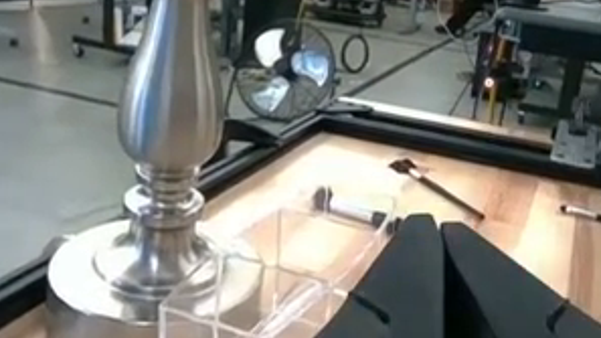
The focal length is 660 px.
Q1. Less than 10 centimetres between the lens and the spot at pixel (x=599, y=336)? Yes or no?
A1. yes

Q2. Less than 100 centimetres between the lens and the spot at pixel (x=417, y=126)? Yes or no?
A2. yes

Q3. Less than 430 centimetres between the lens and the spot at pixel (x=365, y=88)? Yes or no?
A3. yes

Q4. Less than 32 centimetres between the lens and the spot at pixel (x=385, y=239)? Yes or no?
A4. no

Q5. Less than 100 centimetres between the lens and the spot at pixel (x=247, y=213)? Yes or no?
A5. yes

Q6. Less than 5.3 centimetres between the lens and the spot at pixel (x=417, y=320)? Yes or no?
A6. no

